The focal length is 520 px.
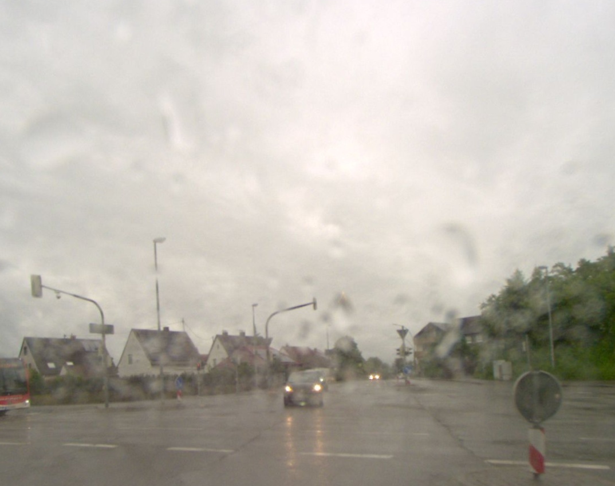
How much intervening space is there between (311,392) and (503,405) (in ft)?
25.1

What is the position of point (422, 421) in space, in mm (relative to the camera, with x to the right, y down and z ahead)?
(3368, 5207, 14919)

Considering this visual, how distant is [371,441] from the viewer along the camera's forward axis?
1071 cm

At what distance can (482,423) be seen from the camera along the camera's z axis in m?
13.7

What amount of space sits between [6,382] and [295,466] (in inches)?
921

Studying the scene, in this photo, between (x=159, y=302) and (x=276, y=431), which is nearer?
(x=276, y=431)

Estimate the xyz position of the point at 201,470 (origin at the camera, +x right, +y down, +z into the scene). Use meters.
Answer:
(-1.78, 3.72, 7.98)

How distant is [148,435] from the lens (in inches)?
506

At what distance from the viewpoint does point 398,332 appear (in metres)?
36.0

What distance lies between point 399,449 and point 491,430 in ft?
12.4

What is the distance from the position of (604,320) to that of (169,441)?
34.9m

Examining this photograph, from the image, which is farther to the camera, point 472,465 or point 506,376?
point 506,376

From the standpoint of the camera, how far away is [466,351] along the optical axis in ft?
200

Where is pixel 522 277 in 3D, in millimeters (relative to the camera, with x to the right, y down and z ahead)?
(19067, 3420, 49275)

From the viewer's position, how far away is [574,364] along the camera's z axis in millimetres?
35728

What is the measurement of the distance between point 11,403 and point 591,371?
34.4 m

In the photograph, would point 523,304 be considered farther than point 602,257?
No

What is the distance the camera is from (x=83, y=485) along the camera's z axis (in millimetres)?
7063

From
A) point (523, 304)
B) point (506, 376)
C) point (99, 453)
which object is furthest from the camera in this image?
point (523, 304)

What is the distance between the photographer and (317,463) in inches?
325

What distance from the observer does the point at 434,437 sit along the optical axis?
11.2 m

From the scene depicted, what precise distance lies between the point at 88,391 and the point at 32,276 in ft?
80.6

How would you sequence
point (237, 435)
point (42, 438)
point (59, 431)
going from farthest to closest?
point (59, 431) → point (42, 438) → point (237, 435)
